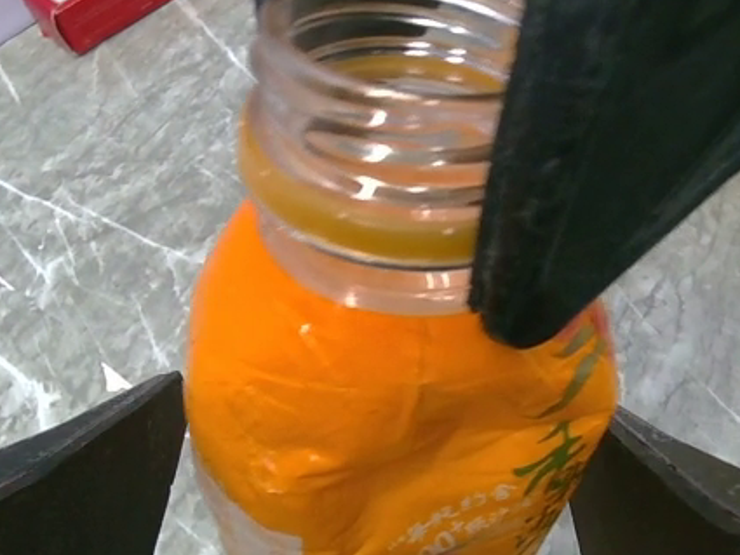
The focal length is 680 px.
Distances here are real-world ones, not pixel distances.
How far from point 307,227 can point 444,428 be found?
30 millimetres

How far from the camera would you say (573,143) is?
5.3 centimetres

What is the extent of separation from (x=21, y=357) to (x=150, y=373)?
77 millimetres

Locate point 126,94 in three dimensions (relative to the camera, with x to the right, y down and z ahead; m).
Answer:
(-0.177, -0.133, 0.510)

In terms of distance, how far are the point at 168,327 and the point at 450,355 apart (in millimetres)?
352

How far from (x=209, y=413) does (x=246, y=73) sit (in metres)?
0.468

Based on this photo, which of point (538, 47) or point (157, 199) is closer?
point (538, 47)

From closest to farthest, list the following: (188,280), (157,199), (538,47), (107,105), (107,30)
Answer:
(538,47)
(188,280)
(157,199)
(107,105)
(107,30)

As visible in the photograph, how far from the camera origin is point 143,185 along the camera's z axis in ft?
1.518

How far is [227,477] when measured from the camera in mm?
91

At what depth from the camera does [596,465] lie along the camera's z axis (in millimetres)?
118

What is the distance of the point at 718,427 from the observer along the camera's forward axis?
1.189 feet

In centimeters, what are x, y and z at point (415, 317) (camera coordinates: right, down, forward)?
(0.5, 0.4, 7.5)

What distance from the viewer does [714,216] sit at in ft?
1.448

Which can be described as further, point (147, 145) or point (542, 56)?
point (147, 145)

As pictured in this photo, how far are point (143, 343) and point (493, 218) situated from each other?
36.8 centimetres

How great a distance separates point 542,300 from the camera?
0.217 feet

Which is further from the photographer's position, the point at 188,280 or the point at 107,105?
the point at 107,105

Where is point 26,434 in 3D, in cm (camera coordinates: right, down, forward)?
(-18.5, 8.5, 36.9)

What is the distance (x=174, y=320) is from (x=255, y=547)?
323 millimetres

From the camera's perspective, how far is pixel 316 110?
0.072 metres

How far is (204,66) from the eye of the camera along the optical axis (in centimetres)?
52.5

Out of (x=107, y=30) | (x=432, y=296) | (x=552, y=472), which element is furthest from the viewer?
(x=107, y=30)
